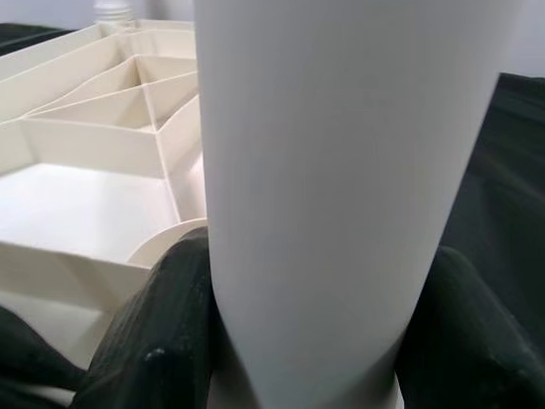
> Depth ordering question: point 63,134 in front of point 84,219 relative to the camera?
No.
